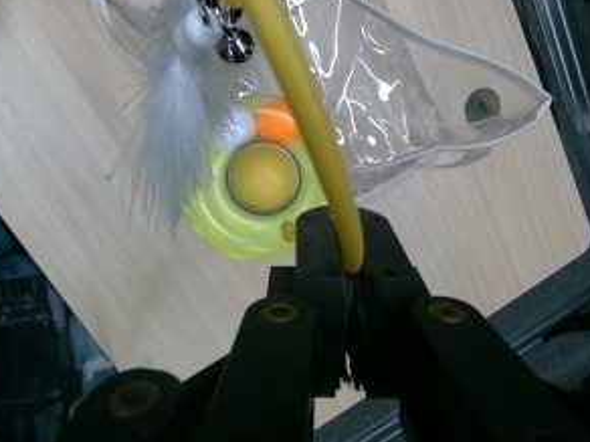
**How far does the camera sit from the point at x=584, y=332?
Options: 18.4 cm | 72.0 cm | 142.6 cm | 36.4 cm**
142.6 cm

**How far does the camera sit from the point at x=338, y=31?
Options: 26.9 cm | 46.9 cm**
46.9 cm

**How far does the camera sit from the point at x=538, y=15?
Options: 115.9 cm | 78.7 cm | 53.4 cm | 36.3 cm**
115.9 cm

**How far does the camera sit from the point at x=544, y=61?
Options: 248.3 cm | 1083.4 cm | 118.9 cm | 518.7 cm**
118.9 cm

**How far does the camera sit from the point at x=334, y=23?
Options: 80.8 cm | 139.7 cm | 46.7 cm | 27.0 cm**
46.7 cm

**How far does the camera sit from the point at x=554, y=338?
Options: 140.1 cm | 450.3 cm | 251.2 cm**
140.1 cm

